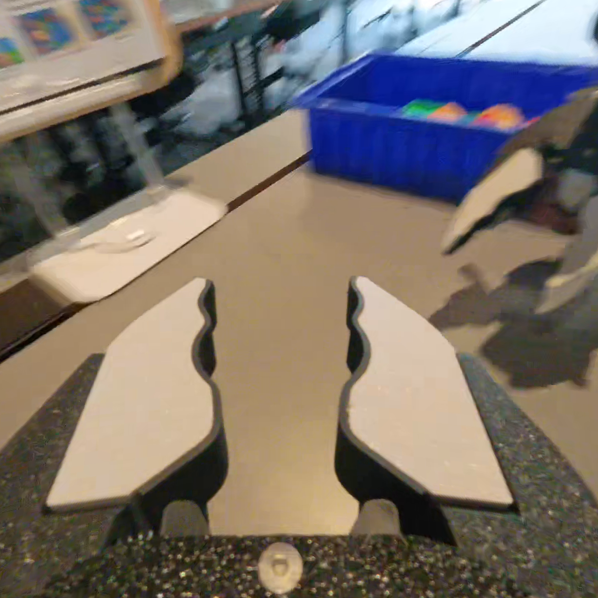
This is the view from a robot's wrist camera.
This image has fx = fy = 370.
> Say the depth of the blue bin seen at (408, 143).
49.9 cm
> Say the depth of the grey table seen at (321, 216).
50.9 cm
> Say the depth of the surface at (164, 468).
6.3 cm
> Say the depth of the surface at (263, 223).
50.8 cm
